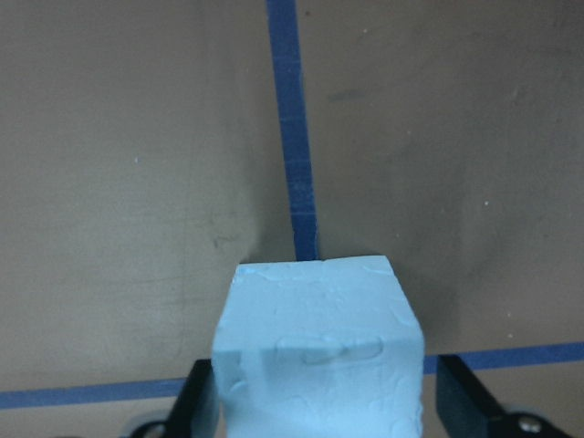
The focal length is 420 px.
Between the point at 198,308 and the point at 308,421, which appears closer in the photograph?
the point at 308,421

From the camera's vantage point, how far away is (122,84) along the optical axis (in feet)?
0.490

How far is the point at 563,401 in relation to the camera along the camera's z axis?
19.1cm

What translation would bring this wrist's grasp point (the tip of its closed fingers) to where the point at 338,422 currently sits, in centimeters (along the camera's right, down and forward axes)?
(0.1, 0.0, -3.6)

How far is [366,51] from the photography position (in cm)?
14.5

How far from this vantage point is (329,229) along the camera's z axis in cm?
16.6

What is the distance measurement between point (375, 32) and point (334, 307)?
93mm

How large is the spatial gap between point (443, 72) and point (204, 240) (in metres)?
0.108

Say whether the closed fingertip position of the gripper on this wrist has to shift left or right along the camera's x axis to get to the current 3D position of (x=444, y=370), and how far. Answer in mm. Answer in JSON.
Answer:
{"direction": "right", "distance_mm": 38}

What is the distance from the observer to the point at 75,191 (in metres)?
0.162

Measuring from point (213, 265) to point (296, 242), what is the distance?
3.5 centimetres

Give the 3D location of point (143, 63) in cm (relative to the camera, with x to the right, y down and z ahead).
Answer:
(-5.4, -5.3, 14.7)

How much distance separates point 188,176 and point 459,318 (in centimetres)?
12.6

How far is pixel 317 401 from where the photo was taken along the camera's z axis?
0.398 feet

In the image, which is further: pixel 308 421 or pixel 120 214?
pixel 120 214

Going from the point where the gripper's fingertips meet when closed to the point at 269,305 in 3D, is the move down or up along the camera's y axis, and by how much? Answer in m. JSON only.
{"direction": "up", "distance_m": 0.031}

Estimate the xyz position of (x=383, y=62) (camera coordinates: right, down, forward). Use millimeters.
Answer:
(30, -53, 146)

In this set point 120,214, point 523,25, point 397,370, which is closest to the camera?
point 397,370

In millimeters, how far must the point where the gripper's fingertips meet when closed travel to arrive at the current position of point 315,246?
49

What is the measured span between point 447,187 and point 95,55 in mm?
136

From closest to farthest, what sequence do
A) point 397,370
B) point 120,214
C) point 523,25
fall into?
point 397,370
point 523,25
point 120,214

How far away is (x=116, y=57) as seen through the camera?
0.146m

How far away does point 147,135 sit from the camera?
155 millimetres

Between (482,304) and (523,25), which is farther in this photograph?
(482,304)

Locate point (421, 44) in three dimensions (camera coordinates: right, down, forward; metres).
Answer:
(0.042, -0.059, 0.144)

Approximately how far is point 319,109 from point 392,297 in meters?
0.070

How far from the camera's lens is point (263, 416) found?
121mm
